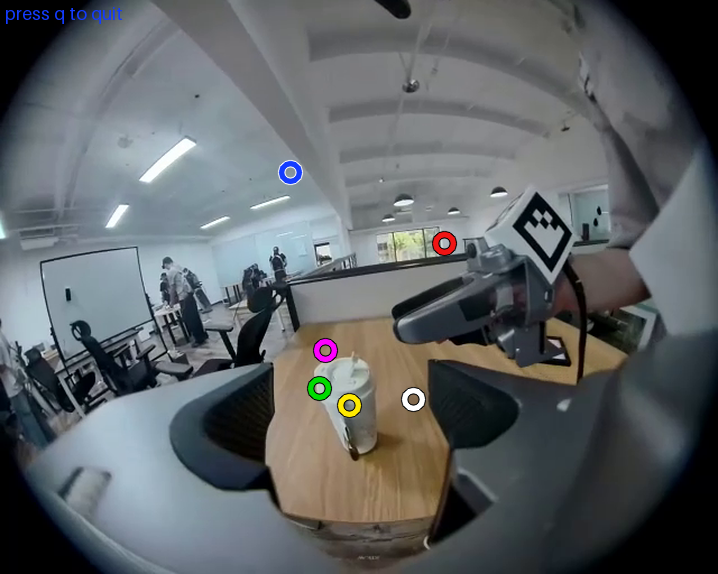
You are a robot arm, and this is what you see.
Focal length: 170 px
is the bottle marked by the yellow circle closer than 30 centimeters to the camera Yes.
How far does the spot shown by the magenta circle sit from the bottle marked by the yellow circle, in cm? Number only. 47.7
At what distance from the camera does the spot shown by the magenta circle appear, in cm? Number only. 64.6
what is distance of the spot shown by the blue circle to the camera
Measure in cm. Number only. 406.2
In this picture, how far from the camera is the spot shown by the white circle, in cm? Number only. 35.6
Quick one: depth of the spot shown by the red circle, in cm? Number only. 632.7
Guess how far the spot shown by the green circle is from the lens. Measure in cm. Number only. 21.4
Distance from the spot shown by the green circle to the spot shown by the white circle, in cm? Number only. 27.6
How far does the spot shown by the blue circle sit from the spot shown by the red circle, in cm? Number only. 609.8
